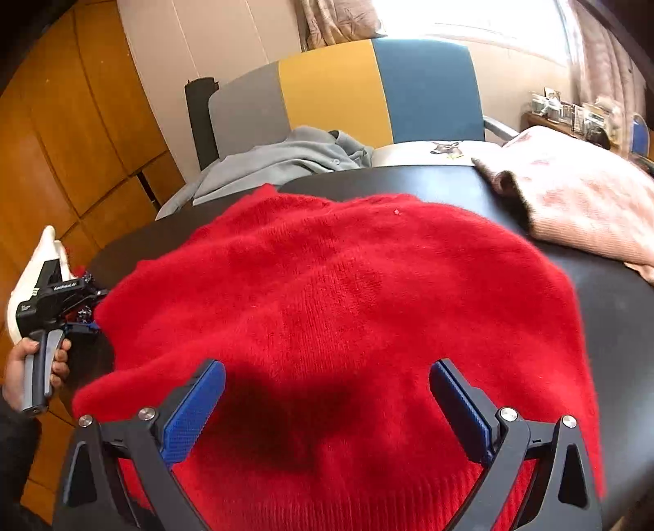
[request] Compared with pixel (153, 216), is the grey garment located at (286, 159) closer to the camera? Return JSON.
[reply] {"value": true}
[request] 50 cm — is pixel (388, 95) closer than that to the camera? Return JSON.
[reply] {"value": false}
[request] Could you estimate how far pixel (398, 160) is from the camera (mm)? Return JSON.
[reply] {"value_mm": 670}
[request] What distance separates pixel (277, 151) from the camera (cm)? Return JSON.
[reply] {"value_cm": 79.4}
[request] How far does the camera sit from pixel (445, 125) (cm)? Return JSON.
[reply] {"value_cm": 73.8}
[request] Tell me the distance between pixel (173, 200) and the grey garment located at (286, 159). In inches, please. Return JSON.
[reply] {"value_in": 18.6}
